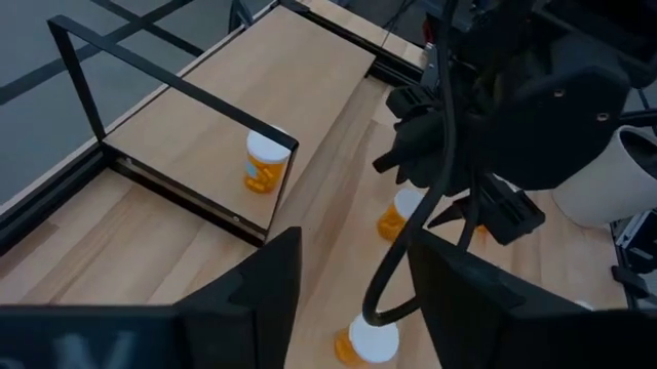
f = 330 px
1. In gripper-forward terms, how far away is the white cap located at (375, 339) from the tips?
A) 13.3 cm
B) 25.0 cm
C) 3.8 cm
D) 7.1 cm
A
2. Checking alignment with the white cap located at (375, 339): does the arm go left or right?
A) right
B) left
A
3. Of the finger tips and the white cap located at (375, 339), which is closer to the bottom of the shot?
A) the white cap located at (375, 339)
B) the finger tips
A
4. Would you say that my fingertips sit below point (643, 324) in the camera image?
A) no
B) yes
A
